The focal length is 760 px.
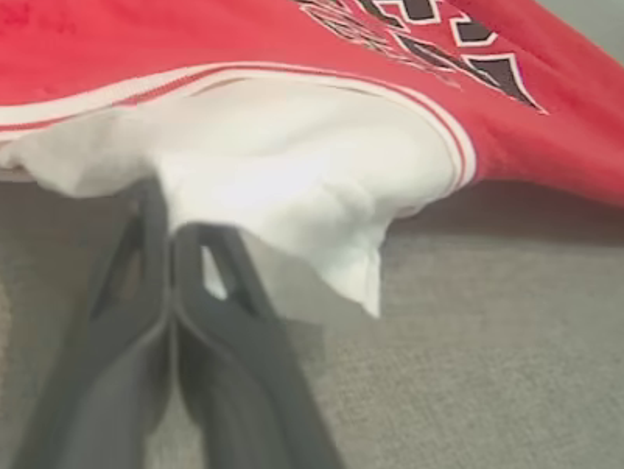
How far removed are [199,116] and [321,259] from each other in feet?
0.138

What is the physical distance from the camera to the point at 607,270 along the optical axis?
0.326 meters

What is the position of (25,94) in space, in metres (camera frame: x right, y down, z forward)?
(-0.076, -0.037, 0.194)

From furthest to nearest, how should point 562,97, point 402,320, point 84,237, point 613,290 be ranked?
point 562,97, point 613,290, point 402,320, point 84,237

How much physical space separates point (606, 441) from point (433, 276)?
0.072 m

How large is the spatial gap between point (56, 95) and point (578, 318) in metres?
0.200

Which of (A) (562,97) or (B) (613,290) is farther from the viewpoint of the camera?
(A) (562,97)

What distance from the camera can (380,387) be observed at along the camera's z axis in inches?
8.86

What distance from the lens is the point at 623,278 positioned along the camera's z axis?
0.329 meters

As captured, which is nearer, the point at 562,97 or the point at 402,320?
the point at 402,320

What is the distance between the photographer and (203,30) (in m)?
0.252

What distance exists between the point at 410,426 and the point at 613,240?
0.164 meters

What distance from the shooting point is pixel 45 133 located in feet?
0.557

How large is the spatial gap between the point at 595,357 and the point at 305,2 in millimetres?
173

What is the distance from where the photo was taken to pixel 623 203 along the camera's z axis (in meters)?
0.333

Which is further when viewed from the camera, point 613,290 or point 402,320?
point 613,290

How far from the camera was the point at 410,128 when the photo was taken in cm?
19.1

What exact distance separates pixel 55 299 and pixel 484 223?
0.568 feet

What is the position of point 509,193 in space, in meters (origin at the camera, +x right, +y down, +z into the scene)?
(0.077, -0.017, 0.323)

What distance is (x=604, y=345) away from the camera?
0.294 metres

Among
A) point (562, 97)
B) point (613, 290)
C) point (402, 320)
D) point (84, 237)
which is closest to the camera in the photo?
point (84, 237)

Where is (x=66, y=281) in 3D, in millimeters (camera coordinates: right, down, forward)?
(-61, 12, 187)

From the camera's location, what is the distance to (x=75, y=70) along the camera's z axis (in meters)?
0.209
